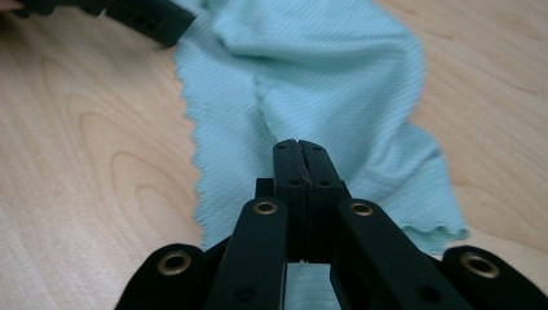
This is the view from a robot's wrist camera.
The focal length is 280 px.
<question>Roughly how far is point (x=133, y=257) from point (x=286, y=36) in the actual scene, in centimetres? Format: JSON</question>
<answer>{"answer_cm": 13.2}</answer>
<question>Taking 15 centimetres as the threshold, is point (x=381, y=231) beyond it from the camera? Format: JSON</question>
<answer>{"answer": false}</answer>
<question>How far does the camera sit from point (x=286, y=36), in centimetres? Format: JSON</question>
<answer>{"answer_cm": 15.6}</answer>
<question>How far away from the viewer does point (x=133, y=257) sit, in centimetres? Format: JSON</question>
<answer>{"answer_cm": 11.3}</answer>
